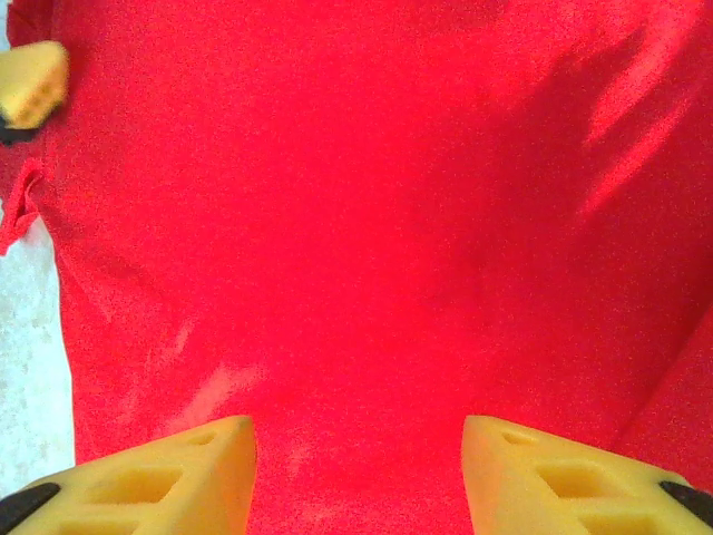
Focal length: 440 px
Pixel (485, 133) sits 6.1 inches from the camera.
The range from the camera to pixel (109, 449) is 12.1 inches.
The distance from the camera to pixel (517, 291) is 5.8 inches.
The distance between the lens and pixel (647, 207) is 5.0 inches.
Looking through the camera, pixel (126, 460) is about 2.8 inches away.
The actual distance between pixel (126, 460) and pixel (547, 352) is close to 4.9 inches.
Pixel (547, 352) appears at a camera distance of 5.6 inches.
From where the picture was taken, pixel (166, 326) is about 10.4 inches away.
